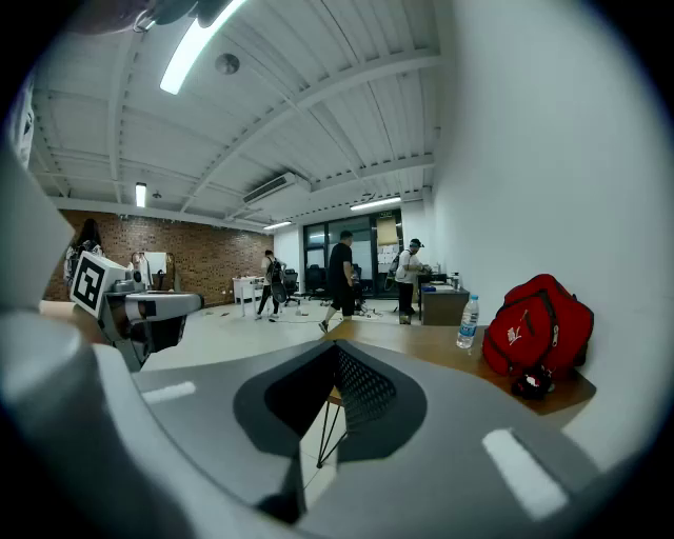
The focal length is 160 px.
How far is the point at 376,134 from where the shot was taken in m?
1.839

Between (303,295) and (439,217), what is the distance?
430.0 centimetres

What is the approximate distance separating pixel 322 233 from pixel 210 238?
139.49 inches

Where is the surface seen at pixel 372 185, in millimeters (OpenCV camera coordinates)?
(786, -1815, 3372)

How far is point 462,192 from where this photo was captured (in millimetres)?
1275

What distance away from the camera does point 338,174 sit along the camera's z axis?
2.908 m

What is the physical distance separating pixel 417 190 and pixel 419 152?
1501 mm

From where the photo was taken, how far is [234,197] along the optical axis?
10.949 ft

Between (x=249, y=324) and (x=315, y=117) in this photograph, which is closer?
(x=315, y=117)

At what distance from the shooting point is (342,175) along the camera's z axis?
2892 mm

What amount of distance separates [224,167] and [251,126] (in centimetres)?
113.4

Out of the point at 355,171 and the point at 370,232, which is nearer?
the point at 355,171

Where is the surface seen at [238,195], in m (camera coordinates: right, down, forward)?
(-2.325, -1.647, 3.218)

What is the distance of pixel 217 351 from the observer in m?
1.782

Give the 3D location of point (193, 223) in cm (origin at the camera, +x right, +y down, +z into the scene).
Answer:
(-412.9, -119.4, 356.6)

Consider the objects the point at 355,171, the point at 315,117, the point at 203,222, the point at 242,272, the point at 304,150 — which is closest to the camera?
the point at 315,117

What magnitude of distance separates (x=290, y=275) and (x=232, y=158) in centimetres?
344.1

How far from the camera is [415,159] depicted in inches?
89.58

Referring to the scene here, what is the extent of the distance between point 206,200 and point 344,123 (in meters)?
3.721

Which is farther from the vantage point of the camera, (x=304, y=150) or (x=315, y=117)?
(x=304, y=150)

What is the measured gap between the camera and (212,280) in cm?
405.9

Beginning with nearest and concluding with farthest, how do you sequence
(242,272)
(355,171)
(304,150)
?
1. (304,150)
2. (355,171)
3. (242,272)

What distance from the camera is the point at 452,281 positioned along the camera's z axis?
1728 millimetres
